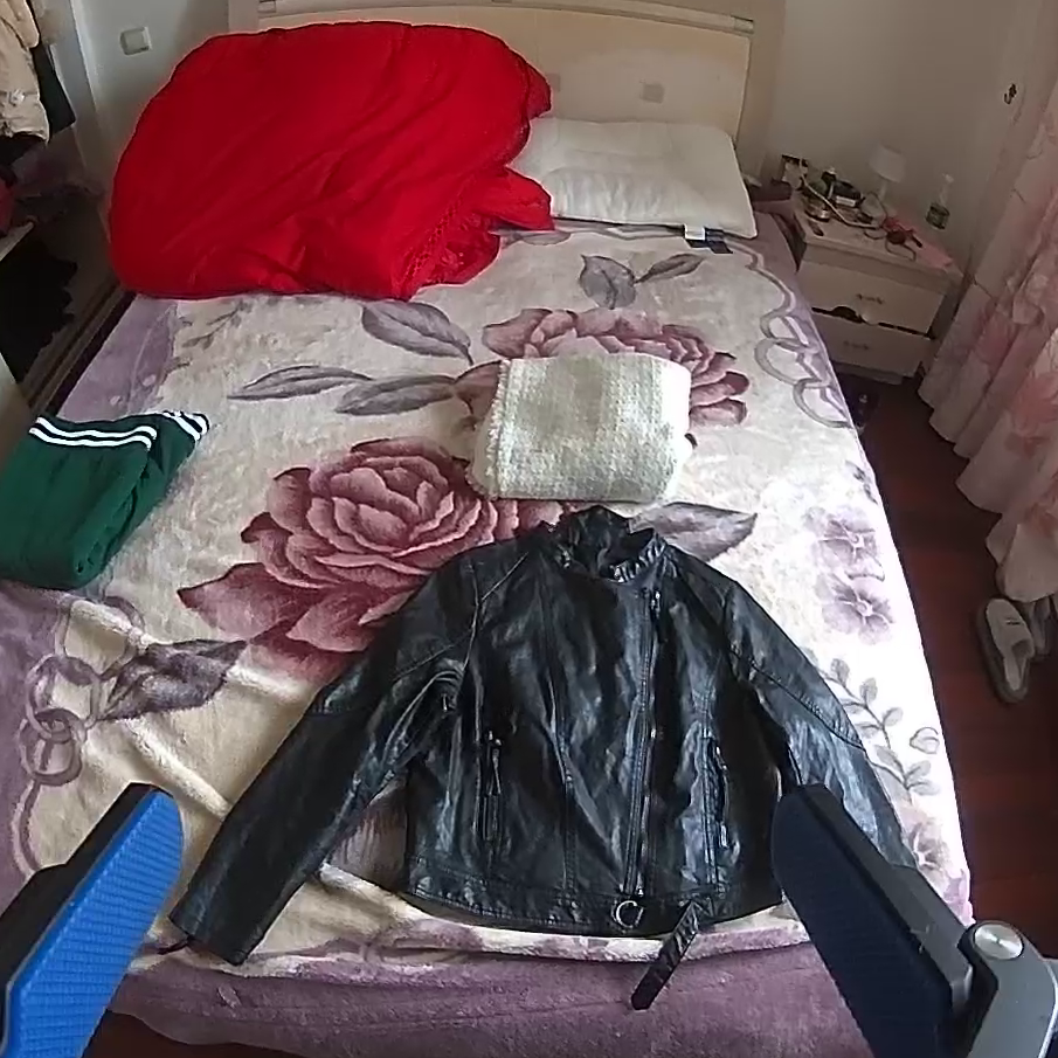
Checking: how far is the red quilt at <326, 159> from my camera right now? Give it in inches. 48.4 in.
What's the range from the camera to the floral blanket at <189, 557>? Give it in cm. 94.2 cm.
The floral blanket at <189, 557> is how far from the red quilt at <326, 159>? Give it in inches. 33.7 in.
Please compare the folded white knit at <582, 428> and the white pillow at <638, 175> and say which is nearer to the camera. The folded white knit.
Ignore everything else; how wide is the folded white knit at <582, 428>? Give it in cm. 29.8 cm.
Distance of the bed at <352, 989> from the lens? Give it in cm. 64.7 cm.
